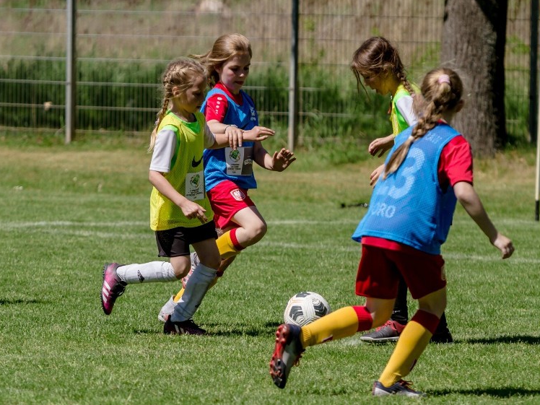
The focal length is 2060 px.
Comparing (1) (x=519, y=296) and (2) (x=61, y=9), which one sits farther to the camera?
(2) (x=61, y=9)

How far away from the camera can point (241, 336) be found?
1172cm

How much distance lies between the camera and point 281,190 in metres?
28.5

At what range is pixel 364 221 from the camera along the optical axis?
9107 millimetres

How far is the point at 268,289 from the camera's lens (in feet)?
48.9

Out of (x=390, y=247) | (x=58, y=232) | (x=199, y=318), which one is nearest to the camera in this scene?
(x=390, y=247)

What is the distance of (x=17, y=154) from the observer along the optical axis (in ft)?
111

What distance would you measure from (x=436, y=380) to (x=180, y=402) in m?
1.57

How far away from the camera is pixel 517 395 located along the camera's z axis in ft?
30.2

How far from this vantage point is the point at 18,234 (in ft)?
65.0

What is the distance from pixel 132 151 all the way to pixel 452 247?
16079mm

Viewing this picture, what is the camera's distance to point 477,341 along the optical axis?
11.7m

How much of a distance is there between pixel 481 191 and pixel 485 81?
3480 mm

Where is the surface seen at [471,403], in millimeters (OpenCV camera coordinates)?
(863, 865, 8847)

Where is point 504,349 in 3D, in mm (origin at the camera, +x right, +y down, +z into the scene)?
(1273, 800, 11196)

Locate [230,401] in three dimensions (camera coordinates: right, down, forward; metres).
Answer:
(-0.17, 0.85, 8.79)

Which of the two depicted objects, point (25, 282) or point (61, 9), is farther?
point (61, 9)

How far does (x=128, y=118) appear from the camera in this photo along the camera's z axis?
118ft

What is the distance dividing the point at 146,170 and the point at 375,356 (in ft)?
70.7

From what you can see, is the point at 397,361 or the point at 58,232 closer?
the point at 397,361

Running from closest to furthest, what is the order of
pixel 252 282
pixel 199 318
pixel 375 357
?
pixel 375 357, pixel 199 318, pixel 252 282

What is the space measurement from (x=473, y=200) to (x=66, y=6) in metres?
27.5

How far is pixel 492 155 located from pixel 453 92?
22.4 m
